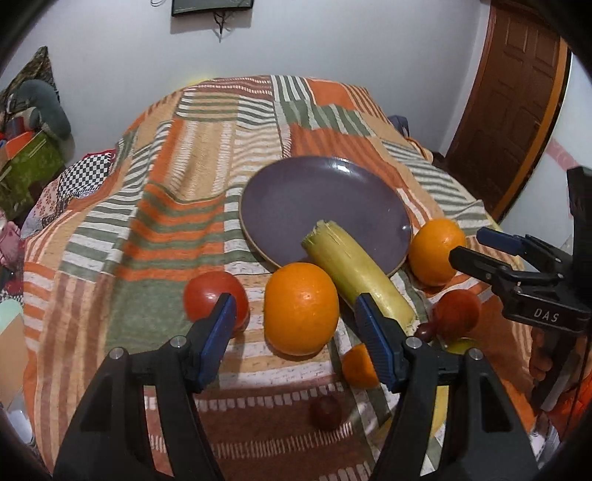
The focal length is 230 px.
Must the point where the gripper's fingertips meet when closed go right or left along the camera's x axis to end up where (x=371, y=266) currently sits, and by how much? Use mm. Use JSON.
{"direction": "right", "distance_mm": 54}

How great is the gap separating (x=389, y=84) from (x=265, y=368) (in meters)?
1.73

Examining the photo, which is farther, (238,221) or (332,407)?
(238,221)

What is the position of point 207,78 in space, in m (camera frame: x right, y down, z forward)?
(-0.471, -0.847, 0.916)

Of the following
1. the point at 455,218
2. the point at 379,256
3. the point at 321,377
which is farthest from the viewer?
the point at 455,218

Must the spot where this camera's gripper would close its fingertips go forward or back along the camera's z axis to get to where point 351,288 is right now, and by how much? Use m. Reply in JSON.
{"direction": "forward", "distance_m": 0.020}

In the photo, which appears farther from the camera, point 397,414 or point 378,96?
point 378,96

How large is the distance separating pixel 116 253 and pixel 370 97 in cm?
74.7

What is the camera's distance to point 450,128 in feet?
5.30

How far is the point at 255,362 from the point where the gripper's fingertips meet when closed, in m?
0.06

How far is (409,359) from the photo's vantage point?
6.4 cm

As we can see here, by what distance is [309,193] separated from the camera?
26.7 centimetres

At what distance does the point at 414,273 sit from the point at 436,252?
0.04m

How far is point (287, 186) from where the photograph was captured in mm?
266

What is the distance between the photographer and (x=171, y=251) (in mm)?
202

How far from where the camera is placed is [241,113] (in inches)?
14.79

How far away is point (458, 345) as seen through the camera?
13.5cm

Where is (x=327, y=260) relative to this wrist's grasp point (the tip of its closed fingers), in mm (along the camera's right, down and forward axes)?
(23, -19, 33)

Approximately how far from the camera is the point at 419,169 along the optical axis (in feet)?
1.19

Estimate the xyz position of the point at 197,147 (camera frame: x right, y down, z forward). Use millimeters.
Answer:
(-153, -141, 306)

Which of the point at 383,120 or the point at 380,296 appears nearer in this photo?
the point at 380,296

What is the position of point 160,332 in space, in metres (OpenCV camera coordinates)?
(-0.108, 0.075, 0.146)

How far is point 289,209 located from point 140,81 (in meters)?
1.24

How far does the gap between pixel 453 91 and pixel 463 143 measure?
0.49 meters

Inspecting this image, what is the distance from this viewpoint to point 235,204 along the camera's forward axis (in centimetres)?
24.0

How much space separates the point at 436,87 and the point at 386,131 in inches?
61.70

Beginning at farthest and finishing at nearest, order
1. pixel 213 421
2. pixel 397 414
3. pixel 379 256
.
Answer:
pixel 379 256
pixel 213 421
pixel 397 414
